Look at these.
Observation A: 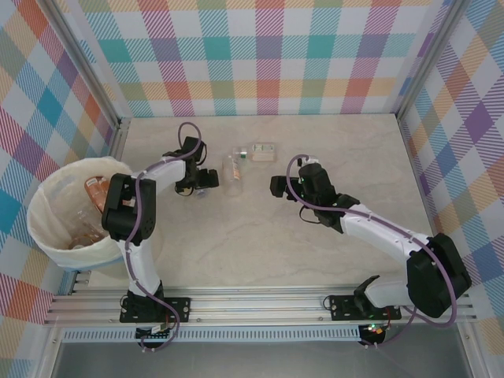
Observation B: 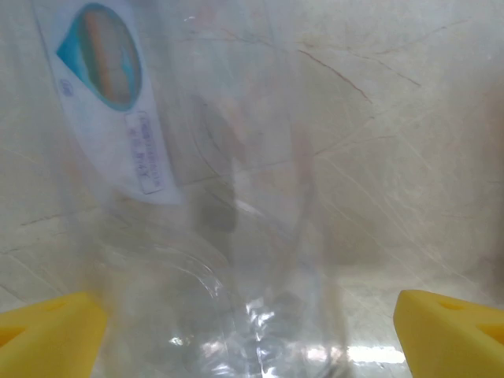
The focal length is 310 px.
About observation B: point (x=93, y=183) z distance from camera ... 0.097 meters
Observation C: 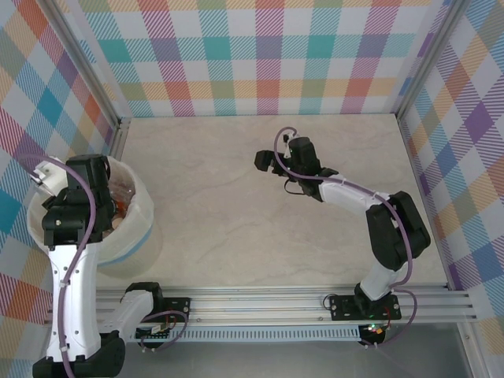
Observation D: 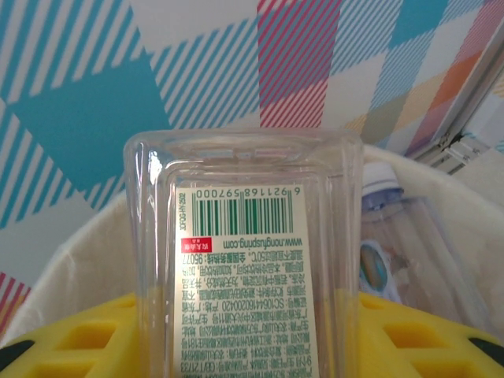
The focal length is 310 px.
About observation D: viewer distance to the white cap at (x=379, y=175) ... 0.183 meters
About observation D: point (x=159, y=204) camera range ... 0.076 meters
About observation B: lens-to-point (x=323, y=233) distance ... 0.104 meters
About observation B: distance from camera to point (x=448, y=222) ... 0.107 meters
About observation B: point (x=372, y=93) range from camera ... 0.099 meters
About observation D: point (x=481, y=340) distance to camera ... 0.062 meters
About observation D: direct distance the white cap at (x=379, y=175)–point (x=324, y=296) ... 0.129 meters
